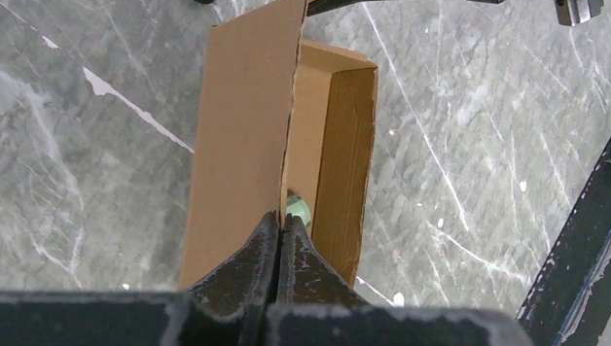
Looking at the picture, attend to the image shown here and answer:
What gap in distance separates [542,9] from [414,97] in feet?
0.611

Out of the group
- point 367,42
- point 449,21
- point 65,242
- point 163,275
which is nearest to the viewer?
point 65,242

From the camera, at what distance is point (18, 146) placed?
25.9 centimetres

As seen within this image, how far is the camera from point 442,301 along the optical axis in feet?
1.249

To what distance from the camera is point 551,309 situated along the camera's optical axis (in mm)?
431

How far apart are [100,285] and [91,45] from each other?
15.9cm

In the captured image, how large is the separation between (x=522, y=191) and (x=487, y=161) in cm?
5.5

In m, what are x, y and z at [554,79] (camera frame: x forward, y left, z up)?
(0.433, -0.257, 0.097)

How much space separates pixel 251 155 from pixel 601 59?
1.520 feet

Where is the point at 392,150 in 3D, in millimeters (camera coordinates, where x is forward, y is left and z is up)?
(360, -74, 19)

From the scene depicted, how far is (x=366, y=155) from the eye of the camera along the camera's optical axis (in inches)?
12.05

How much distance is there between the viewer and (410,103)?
36.7 cm

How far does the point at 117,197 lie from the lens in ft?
0.919

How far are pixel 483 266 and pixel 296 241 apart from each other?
0.341m

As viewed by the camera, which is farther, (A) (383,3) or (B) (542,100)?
(B) (542,100)

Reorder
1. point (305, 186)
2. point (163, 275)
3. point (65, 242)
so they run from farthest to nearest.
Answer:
point (305, 186)
point (163, 275)
point (65, 242)

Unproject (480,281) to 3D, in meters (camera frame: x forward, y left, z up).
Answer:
(0.397, -0.166, -0.103)

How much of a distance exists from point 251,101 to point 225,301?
119 millimetres

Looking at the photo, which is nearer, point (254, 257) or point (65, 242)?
point (254, 257)

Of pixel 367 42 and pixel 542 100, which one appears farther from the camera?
pixel 542 100

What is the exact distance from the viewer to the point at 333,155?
0.322 metres

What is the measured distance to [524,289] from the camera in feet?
1.376

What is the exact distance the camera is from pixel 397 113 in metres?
0.362
